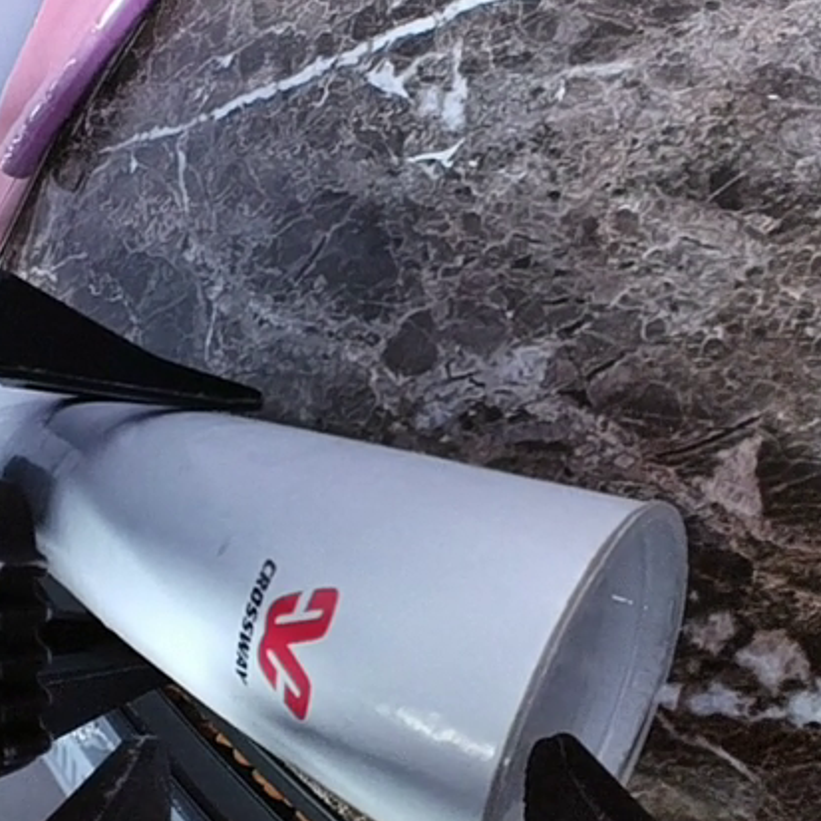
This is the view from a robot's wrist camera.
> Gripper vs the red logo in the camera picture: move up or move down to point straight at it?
up
